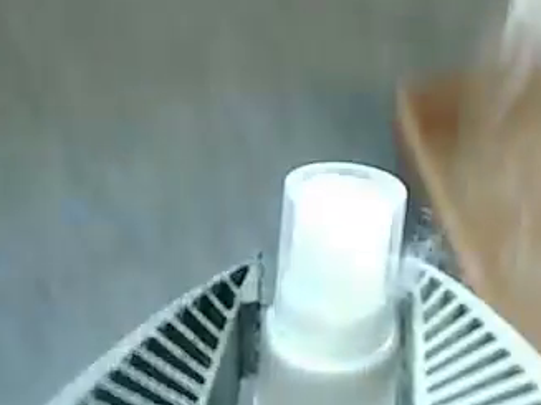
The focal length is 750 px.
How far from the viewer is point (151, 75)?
1.251ft

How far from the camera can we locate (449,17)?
372 millimetres

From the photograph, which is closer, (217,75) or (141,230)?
(141,230)

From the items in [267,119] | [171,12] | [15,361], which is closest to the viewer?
[15,361]

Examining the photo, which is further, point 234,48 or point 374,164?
point 234,48

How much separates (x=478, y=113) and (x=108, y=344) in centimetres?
19.7

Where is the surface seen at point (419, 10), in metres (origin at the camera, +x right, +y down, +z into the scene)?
(0.076, -0.098, 0.375)

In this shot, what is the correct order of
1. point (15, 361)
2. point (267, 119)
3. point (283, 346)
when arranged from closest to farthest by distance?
1. point (283, 346)
2. point (15, 361)
3. point (267, 119)

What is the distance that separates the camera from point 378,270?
112 mm

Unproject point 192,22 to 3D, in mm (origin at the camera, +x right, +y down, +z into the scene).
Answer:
(-41, -95, 391)

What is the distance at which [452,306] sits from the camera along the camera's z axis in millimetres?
111

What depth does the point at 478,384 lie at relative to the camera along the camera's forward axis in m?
0.10

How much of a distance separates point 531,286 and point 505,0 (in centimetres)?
15.1

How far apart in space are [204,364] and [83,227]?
0.839ft

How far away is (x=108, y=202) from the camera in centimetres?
35.5

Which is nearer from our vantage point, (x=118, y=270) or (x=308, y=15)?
(x=118, y=270)

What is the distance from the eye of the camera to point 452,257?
29.9 centimetres

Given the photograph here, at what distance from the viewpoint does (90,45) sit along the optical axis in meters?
0.39

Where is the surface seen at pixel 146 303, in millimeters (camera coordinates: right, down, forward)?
(-54, 44, 332)

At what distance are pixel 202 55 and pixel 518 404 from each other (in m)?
0.32

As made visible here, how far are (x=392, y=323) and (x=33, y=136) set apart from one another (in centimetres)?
29.7

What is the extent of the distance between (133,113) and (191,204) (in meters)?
0.06

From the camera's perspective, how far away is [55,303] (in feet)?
1.11
